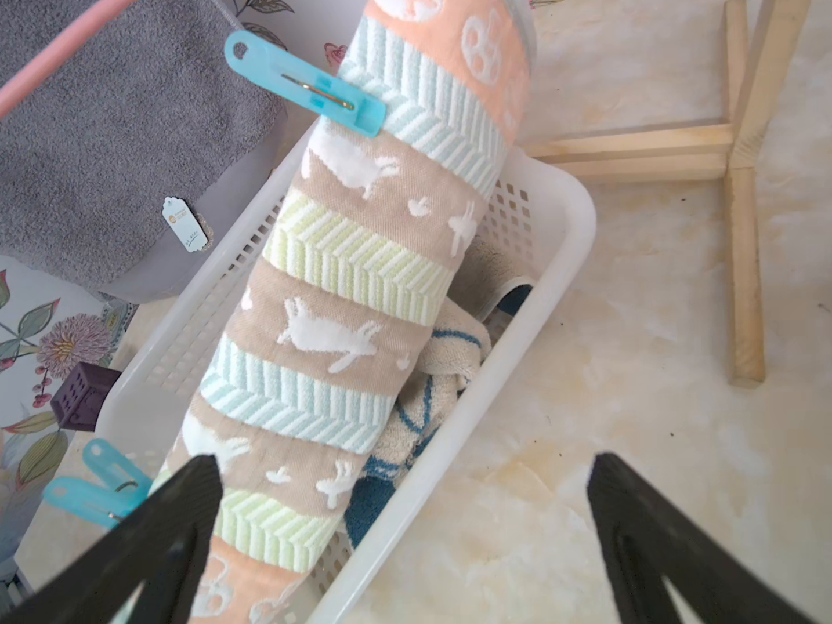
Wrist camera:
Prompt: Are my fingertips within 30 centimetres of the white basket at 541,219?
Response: yep

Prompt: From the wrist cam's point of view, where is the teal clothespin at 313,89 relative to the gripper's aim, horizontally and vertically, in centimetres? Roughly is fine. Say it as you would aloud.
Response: three centimetres left / eight centimetres up

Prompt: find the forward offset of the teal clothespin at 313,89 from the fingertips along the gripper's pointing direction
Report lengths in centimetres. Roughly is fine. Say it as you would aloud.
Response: nine centimetres

